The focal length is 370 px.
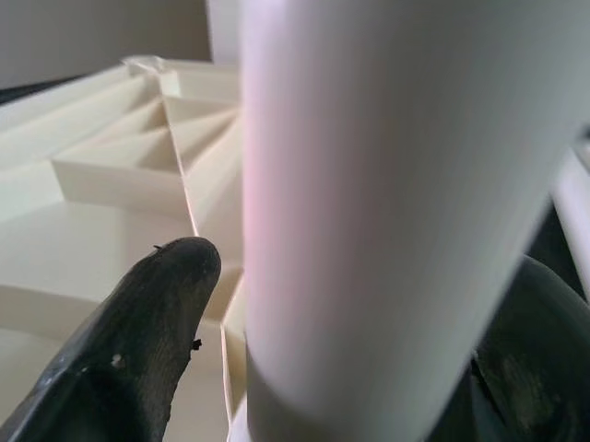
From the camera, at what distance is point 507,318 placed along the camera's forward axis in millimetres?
68

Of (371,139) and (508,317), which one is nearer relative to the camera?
(371,139)

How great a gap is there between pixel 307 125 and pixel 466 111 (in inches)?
0.72

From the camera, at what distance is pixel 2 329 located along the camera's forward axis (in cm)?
19.3

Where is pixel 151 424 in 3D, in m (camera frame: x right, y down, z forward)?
(-0.025, 0.036, 0.065)

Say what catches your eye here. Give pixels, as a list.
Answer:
- leg (369,213)

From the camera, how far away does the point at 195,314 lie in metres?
0.083

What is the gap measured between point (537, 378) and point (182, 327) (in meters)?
0.066

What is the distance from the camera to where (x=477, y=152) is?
0.148 ft

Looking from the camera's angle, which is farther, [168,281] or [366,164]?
[168,281]

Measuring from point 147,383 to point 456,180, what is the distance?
0.058m

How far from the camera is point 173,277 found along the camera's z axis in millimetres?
74

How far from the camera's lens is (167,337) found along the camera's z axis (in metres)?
0.069

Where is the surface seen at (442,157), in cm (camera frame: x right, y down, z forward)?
(1.8, -0.7, 4.4)

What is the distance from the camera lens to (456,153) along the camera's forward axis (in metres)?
0.044

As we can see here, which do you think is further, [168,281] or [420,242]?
[168,281]

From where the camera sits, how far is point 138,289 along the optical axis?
0.067m
